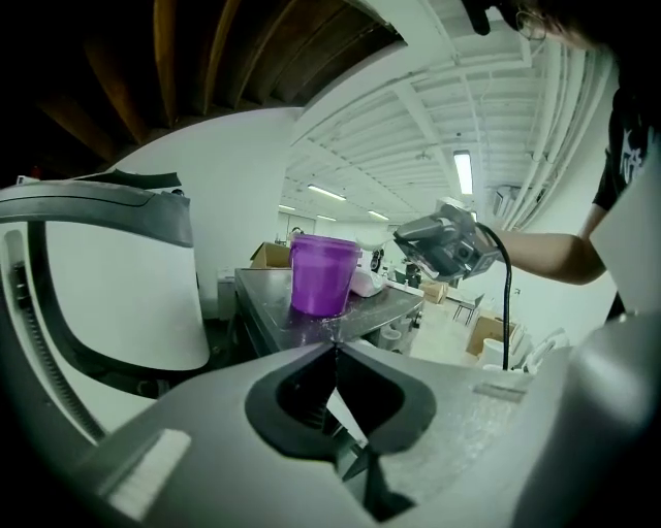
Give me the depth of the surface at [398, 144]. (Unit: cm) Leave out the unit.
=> 181.9
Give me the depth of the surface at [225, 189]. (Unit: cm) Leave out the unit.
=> 115.5
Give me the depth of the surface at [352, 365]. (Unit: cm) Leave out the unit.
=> 8.4
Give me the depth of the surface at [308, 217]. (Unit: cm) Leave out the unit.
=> 479.8
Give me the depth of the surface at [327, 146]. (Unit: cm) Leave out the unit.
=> 220.5
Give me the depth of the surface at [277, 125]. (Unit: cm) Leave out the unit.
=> 124.9
